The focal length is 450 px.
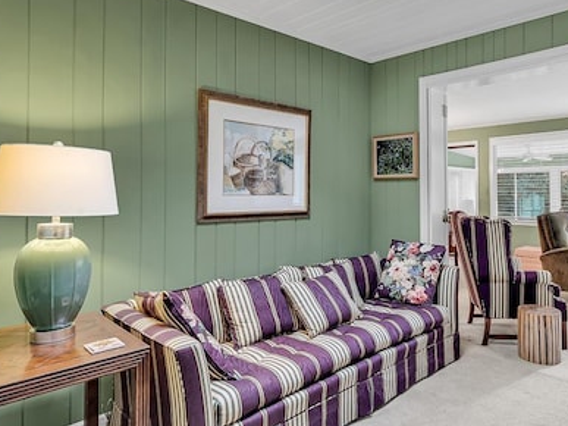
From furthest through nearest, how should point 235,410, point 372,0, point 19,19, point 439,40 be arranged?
point 439,40 → point 372,0 → point 19,19 → point 235,410

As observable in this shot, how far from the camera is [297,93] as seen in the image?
11.2 ft

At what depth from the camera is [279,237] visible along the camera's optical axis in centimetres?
338

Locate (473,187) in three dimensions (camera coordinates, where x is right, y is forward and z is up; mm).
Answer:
(3465, 7755, 464)

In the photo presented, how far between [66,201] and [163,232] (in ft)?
3.22

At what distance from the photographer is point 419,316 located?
2.85m

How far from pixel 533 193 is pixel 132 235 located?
6.28 meters

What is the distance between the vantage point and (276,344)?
2527mm

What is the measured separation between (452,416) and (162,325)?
1.58 m

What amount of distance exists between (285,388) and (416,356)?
3.45 ft

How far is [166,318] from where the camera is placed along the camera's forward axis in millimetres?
2131

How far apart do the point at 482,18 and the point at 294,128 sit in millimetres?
1577

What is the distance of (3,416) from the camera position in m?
2.39

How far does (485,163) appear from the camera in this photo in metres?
7.25

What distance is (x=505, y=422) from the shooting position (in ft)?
7.51

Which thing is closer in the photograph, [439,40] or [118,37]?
[118,37]

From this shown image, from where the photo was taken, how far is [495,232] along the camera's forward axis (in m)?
3.49

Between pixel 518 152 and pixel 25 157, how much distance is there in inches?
274

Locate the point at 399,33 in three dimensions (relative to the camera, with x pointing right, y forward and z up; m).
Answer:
(0.90, 3.29, 1.39)

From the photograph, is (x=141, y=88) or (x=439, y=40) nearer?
(x=141, y=88)

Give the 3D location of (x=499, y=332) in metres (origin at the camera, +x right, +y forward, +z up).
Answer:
(1.86, 3.71, -1.03)

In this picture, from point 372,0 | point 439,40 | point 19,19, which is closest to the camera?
point 19,19

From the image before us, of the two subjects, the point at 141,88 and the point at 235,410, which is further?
the point at 141,88
